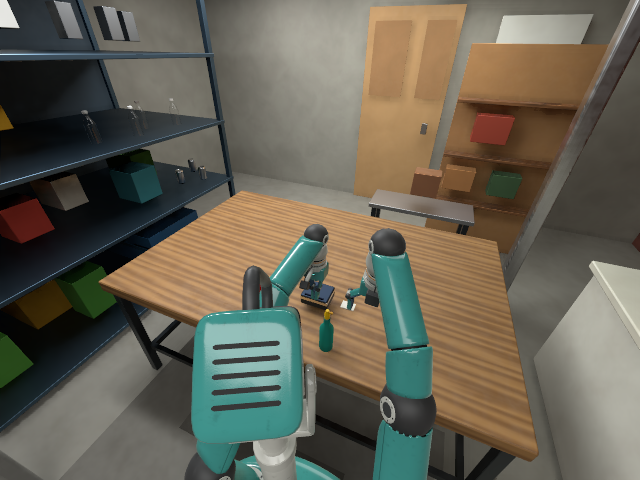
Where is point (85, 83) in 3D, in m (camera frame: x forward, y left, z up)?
(2.864, 2.369, 1.581)

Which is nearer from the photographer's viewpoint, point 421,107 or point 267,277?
point 267,277

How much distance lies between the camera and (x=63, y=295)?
2.22 m

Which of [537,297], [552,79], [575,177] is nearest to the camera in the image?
[552,79]

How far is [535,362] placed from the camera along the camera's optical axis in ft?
6.89

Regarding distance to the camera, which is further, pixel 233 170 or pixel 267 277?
pixel 233 170

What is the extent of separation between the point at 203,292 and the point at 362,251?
97.4 cm

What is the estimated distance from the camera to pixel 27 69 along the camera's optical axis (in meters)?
2.45

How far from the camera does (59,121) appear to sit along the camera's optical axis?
2.58 meters

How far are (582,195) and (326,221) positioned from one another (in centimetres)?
343.1

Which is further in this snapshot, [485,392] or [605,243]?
[605,243]

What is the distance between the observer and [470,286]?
1.58 m

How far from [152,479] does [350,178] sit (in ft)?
13.07

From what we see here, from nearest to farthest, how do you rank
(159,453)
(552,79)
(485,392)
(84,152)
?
(485,392) < (159,453) < (84,152) < (552,79)

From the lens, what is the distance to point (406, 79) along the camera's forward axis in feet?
11.41

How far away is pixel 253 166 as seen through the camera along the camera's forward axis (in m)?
5.09

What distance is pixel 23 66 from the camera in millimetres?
2426

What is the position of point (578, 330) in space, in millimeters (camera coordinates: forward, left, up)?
(1702, -1553, -544)

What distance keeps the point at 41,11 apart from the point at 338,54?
2.95 metres

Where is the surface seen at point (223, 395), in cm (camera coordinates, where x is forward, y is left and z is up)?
(19.8, 6.7, -10.9)

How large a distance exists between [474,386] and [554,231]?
12.029 ft

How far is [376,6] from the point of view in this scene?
327.5 cm

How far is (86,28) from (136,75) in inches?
26.06
